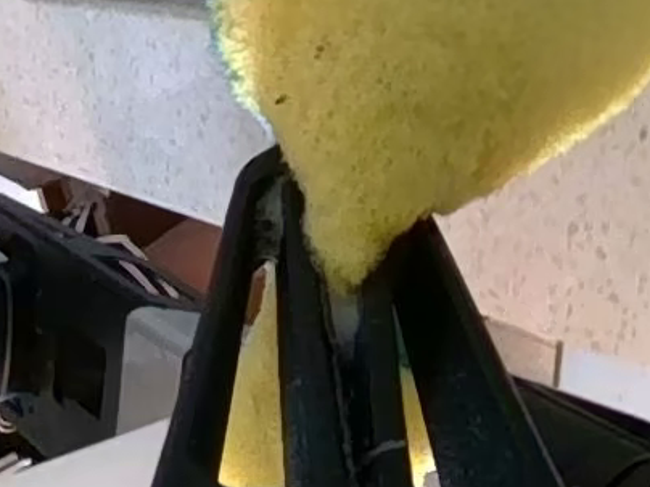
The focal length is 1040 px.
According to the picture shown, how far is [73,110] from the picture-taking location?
20.70 inches

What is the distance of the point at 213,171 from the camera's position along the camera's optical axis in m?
0.453

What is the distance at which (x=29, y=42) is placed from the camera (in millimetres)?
526

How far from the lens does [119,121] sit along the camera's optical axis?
0.494m

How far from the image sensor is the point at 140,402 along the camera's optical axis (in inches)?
23.95

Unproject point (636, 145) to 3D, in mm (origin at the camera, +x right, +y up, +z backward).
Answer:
(84, 27, -295)

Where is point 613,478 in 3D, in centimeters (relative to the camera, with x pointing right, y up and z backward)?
(14.6, -12.0, -55.1)

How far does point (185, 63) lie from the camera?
0.434 metres

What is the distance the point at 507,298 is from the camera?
0.359m

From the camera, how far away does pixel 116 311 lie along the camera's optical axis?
0.628 metres

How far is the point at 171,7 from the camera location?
43.1cm
